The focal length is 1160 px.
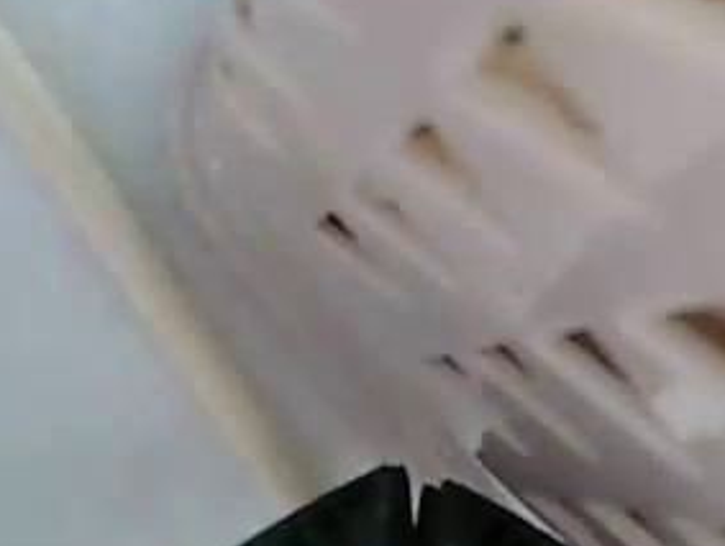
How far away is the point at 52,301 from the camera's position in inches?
6.12

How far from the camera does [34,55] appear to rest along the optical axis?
0.519 ft

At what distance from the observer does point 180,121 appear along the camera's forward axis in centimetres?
16.1

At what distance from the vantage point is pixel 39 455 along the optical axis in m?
0.153

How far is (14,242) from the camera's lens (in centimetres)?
15.4

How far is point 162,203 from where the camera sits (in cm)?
16.2

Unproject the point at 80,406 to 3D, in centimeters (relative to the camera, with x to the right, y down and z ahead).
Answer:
(-3.7, 1.7, 15.6)

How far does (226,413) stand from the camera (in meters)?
0.162

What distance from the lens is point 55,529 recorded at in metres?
0.152

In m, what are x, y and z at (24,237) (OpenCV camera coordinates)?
(-0.043, -0.005, 0.155)

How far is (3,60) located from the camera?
157 millimetres

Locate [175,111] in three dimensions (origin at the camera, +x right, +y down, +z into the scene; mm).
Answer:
(-25, -22, 162)
